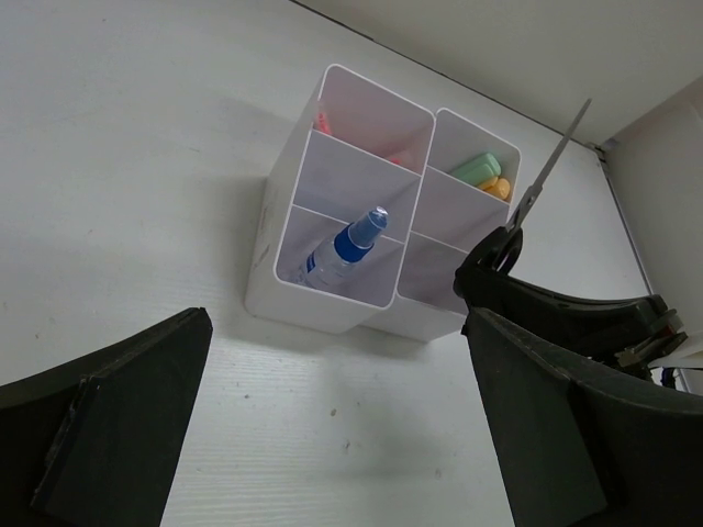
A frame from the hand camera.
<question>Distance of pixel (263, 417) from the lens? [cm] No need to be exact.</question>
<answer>31 cm</answer>
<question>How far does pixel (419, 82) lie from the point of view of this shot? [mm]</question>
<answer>596 mm</answer>
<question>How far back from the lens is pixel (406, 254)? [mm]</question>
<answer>357 mm</answer>
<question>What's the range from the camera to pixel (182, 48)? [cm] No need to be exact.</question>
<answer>41 cm</answer>
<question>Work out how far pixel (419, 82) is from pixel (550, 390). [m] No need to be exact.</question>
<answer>0.58 m</answer>
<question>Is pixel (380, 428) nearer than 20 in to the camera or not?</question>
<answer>yes</answer>
